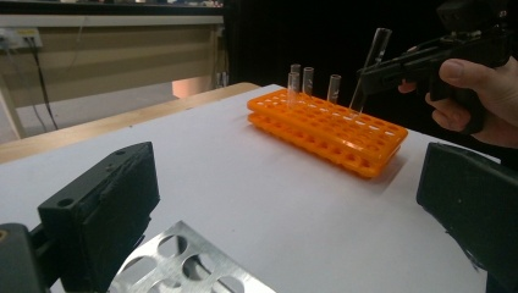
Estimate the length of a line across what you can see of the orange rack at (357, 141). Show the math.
Actual size ≈ 24.0 cm
Edges: (247, 104), (392, 155)
Size in pixels = √((392 - 247)² + (155 - 104)²) = 154 px
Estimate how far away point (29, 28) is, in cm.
114.1
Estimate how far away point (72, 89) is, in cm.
137.0
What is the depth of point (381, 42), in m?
0.277
